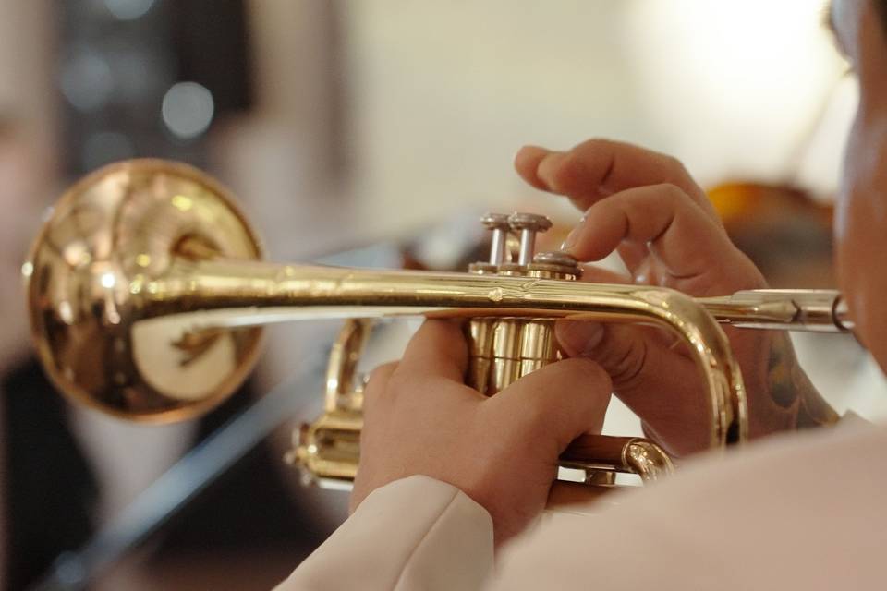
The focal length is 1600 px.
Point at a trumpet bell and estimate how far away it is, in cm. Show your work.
Position in the image: (115, 287)
Opposite edges: (133, 162), (140, 420)
Apparent span = √((140 - 133)² + (420 - 162)²) = 258 px
True span ≈ 12.2 cm
Depth = focal length · true span / apparent span = 1600 · 12.2 / 258 = 75.7 cm
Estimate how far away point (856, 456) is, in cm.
40.5
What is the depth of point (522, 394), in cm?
53.3
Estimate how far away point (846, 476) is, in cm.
40.4
